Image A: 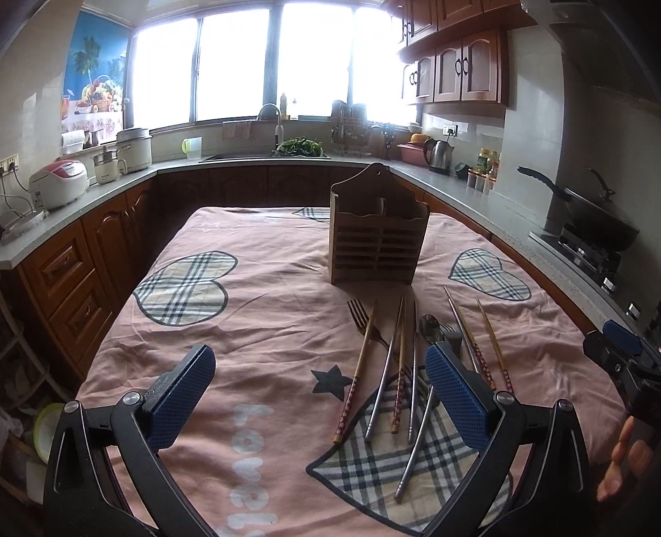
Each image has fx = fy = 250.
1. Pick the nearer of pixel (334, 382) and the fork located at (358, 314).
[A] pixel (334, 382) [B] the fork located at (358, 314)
[A]
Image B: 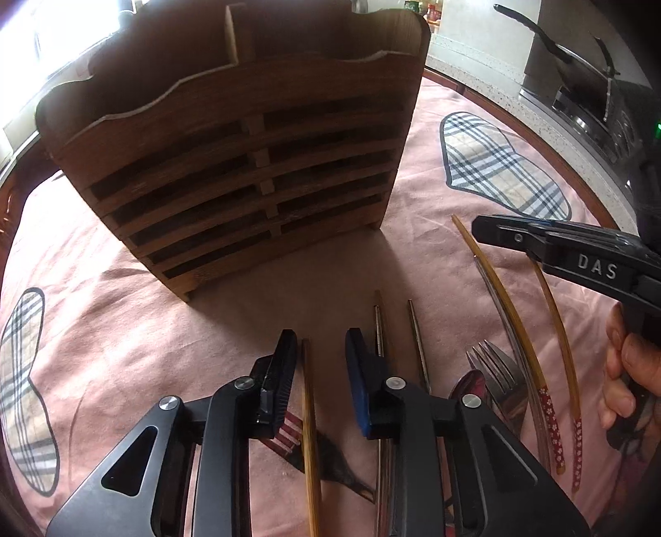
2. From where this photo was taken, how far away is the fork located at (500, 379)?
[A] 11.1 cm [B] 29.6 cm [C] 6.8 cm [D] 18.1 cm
[A]
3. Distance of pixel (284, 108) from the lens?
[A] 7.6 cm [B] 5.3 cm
[A]
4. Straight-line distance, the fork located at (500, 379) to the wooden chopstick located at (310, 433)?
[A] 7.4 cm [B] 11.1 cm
[B]
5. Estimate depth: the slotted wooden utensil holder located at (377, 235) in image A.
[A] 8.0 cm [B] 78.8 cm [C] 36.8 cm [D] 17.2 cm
[C]
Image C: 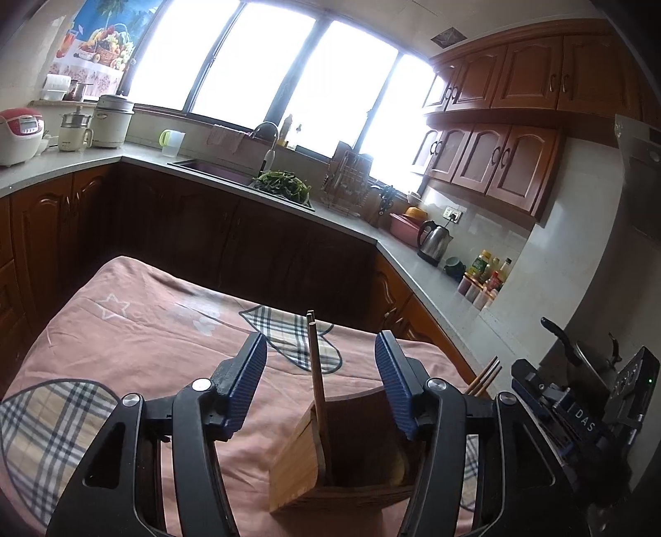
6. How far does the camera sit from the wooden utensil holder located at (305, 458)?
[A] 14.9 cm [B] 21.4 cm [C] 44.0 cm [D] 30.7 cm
[A]
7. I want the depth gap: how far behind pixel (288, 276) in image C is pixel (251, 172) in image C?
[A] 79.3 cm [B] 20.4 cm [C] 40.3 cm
[B]
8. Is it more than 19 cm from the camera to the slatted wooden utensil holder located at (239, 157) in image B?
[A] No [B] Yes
[A]
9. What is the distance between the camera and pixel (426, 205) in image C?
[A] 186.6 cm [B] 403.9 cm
[A]
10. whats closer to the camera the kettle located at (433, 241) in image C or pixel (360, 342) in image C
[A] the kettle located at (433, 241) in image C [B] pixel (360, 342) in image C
[B]
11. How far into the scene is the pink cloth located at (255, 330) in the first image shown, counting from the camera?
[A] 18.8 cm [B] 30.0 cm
[B]
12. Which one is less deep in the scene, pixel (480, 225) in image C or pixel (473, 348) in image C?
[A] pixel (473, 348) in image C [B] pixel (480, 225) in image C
[A]
